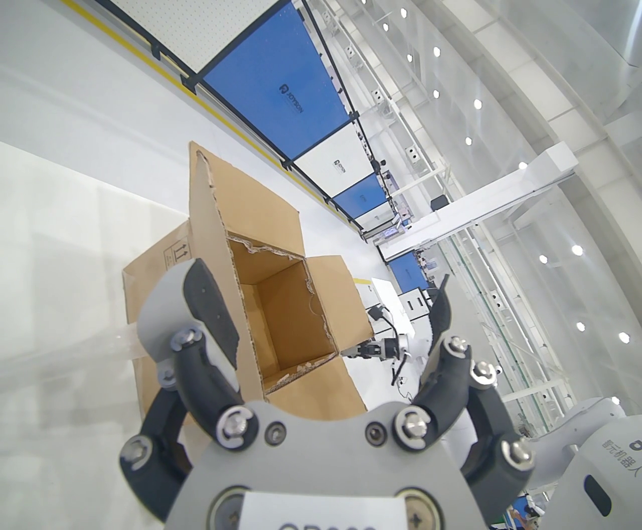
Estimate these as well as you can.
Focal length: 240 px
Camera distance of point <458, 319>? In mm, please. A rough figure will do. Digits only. 93
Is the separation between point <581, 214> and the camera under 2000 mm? no
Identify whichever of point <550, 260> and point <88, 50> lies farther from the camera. point <550, 260>
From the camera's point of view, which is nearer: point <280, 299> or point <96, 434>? point <96, 434>
